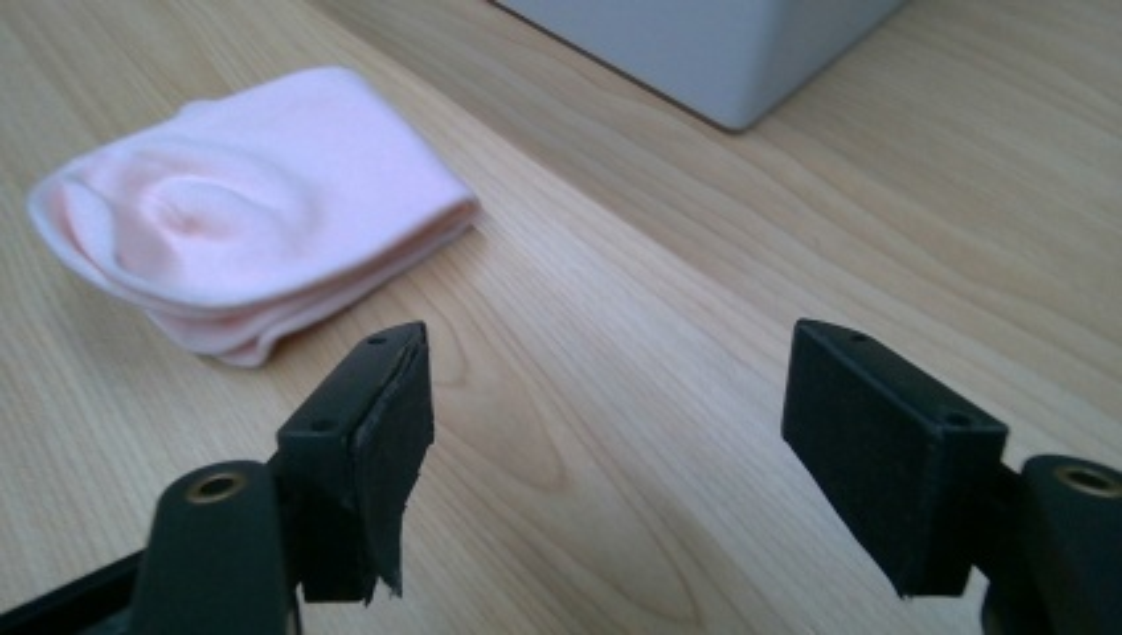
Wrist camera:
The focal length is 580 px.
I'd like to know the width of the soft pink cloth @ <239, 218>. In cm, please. 9.2
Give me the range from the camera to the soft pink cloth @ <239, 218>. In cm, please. 15.5
